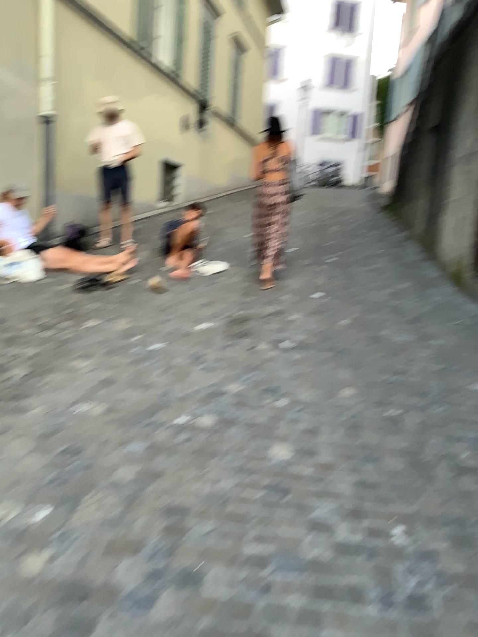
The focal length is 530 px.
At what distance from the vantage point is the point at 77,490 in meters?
2.00

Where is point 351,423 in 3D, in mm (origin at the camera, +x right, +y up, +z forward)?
(587, -580, 2750)

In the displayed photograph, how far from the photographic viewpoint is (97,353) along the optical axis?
329cm

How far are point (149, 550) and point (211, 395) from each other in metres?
1.21

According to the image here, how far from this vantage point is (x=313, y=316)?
15.1ft

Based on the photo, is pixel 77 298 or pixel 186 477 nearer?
pixel 186 477

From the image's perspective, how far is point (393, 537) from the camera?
6.31 ft

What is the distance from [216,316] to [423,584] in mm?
2799

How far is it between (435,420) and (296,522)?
1.19 m

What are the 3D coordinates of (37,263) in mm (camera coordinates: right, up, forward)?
(-1864, 444, 4914)

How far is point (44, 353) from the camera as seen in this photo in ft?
10.5

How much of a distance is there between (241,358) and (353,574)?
1.87 m

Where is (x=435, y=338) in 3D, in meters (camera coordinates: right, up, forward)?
(1.50, -0.20, 4.02)

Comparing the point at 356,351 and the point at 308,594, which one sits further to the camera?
the point at 356,351

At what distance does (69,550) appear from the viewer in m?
1.70

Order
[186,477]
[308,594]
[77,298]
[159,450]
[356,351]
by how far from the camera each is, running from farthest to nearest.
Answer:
[77,298], [356,351], [159,450], [186,477], [308,594]

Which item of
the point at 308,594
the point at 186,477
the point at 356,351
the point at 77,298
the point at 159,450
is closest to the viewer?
the point at 308,594

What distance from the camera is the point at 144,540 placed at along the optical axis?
70.0 inches

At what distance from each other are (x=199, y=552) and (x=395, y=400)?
168 cm

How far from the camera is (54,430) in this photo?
2.39m

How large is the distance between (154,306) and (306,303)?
1.47m

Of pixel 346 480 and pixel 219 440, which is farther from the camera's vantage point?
pixel 219 440

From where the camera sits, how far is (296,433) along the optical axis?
258 cm
